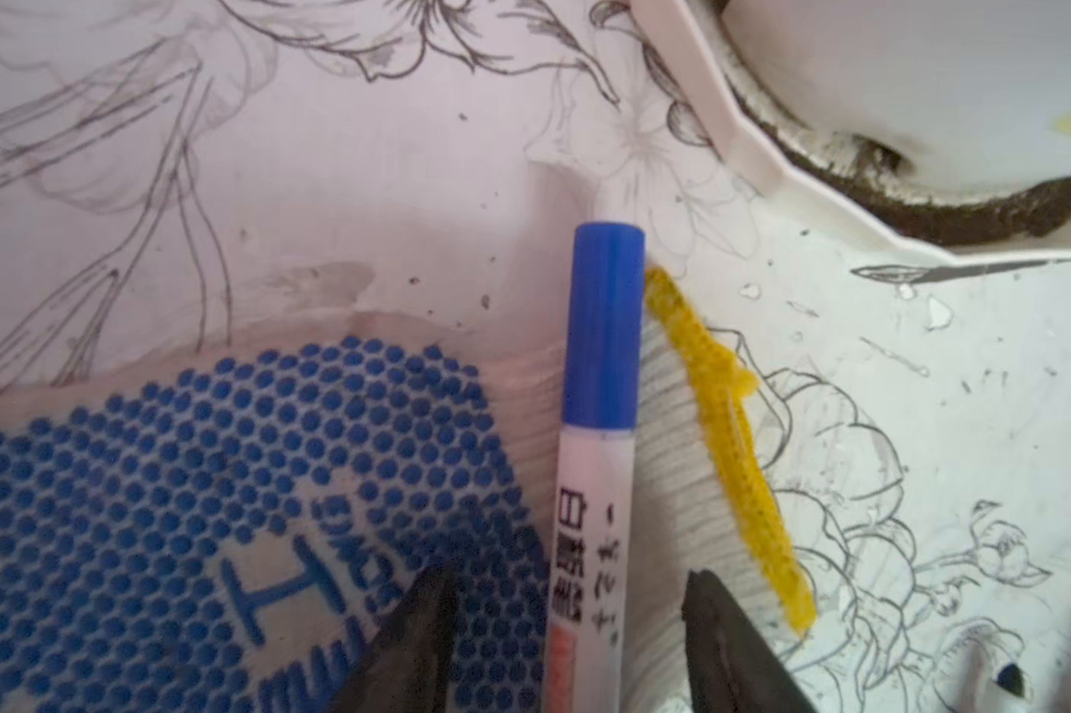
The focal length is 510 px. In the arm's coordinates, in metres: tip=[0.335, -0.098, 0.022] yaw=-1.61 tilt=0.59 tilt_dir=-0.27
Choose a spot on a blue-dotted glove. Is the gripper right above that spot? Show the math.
Blue-dotted glove: pixel (143, 493)
Spot straight below the gripper: (562, 603)
Gap right in the image ≈ -0.074 m
Gap up in the image ≈ 0.019 m
Image right, in the arm's axes = (cos(yaw), sin(yaw)) = (cos(-1.61), sin(-1.61)) = (-0.039, -0.999)
Image up, in the arm's axes = (-sin(yaw), cos(yaw)) = (0.999, -0.039)
Move = gap right × image right + gap up × image up = -0.074 × (-0.039, -0.999) + 0.019 × (0.999, -0.039) = (0.022, 0.073) m
New position = tip + move = (0.335, -0.098) + (0.022, 0.073) = (0.357, -0.025) m
Length of the move = √(0.022² + 0.073²) = 0.076 m
Lined up (within 0.02 m)? 0.076 ≥ 0.02, so no
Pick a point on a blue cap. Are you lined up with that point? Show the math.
Blue cap: pixel (604, 328)
Spot straight below the gripper: (562, 603)
Gap right in the image ≈ 0.005 m
Gap up in the image ≈ 0.046 m
Image right, in the arm's axes = (cos(yaw), sin(yaw)) = (cos(-1.61), sin(-1.61)) = (-0.039, -0.999)
Image up, in the arm's axes = (-sin(yaw), cos(yaw)) = (0.999, -0.039)
Move = gap right × image right + gap up × image up = 0.005 × (-0.039, -0.999) + 0.046 × (0.999, -0.039) = (0.046, -0.007) m
New position = tip + move = (0.335, -0.098) + (0.046, -0.007) = (0.381, -0.105) m
Length of the move = √(0.046² + (-0.007)²) = 0.047 m
Lined up (within 0.02 m)? 0.047 ≥ 0.02, so no
